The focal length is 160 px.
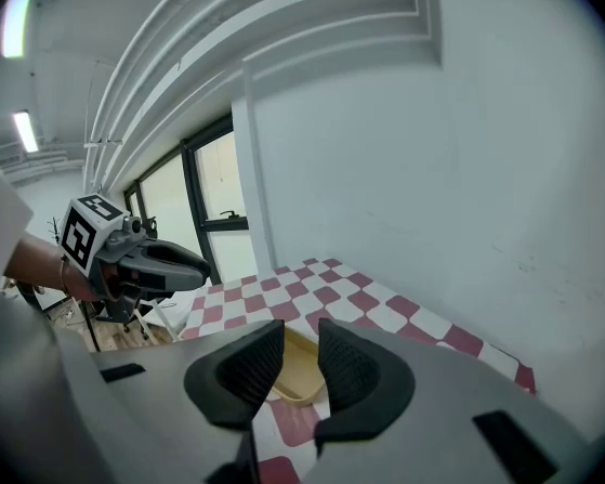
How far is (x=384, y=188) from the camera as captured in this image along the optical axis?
0.635 metres

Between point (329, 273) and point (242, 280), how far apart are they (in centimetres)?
35.3

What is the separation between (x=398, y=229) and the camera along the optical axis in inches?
26.09

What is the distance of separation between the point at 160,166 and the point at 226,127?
4.131 feet

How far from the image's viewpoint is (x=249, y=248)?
1.370m

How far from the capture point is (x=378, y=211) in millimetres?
676

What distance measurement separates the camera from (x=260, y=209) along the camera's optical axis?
0.850m

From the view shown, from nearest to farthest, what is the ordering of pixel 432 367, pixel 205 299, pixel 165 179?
1. pixel 432 367
2. pixel 205 299
3. pixel 165 179

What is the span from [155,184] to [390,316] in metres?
2.744

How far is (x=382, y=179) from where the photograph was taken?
62.6 centimetres

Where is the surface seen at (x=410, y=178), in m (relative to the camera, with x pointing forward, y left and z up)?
(0.579, -0.448, 0.263)

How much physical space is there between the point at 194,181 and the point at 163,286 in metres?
1.624

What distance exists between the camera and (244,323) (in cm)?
41.5

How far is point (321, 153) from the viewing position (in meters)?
0.683

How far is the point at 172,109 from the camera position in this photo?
2.848 ft

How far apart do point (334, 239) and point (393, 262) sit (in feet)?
0.992

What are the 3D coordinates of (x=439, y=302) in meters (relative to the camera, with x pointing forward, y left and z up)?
(0.675, -0.709, -0.319)

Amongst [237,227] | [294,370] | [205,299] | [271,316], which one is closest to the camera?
[294,370]

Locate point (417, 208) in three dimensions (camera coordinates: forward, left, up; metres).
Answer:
(0.605, -0.487, 0.141)

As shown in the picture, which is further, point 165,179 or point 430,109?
point 165,179

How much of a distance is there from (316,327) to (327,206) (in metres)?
0.542

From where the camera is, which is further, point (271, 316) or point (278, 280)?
point (278, 280)

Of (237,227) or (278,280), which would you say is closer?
(278,280)
